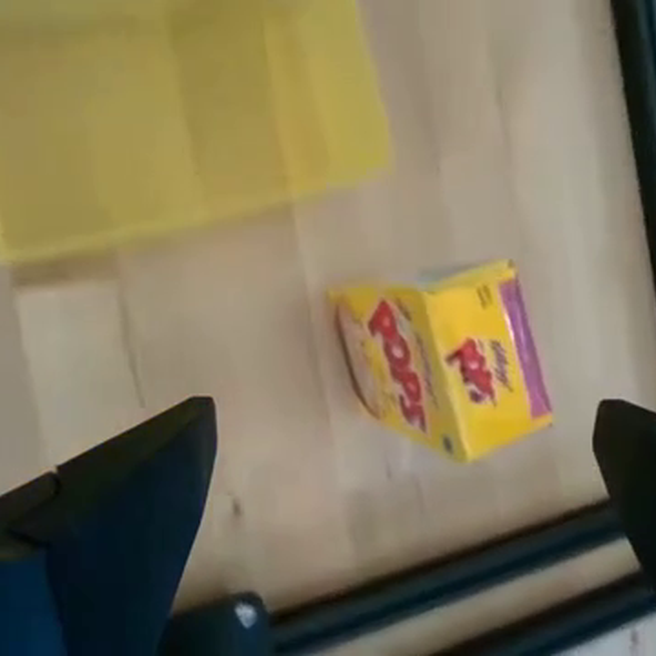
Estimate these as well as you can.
**Quick one: gripper-relative move to the yellow tray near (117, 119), all three components (mm)? Digits only. Count right and up and forward as positive.**
(-130, 48, 214)

**Compute the depth of the yellow carton near (438, 336) in camera coordinates. In mm, please. Digits only.**
216

**The yellow carton near (438, 336) is on the left or the right of the end effector?**
right

